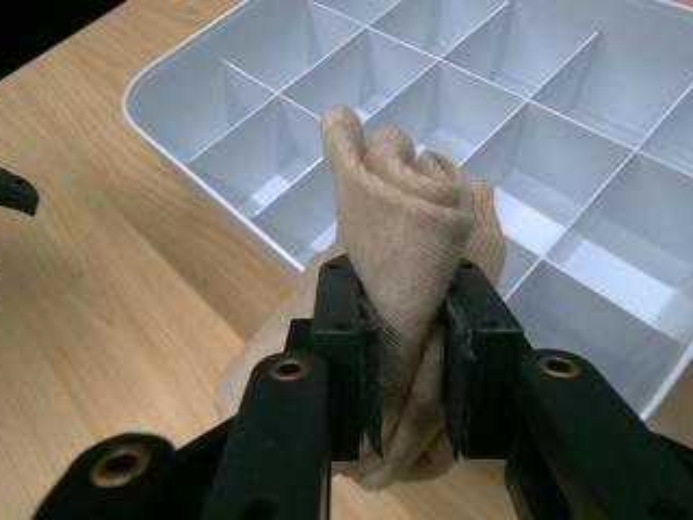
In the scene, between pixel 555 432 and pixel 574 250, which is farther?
pixel 574 250

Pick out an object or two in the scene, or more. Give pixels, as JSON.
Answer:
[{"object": "beige cloth", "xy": [401, 232]}]

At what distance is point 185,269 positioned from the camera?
306 mm

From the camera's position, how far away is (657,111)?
0.921ft

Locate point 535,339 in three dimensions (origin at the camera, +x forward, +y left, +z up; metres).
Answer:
(0.250, -0.102, -0.042)

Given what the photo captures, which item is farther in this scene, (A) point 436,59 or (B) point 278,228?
(A) point 436,59

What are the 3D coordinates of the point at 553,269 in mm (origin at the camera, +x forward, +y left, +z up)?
(202, -90, -4)

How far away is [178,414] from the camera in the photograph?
25.8cm

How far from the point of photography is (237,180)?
30.5 cm

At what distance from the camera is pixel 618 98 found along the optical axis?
11.60 inches

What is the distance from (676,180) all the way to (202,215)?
0.915 feet

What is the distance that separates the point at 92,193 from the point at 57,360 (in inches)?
5.18

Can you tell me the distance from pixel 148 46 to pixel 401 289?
0.463 meters

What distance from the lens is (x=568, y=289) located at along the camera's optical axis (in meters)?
0.204

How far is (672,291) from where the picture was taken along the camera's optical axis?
0.240 m

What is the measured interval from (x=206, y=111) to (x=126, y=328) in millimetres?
154

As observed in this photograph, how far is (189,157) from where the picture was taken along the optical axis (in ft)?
1.087

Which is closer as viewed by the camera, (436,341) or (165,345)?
(436,341)
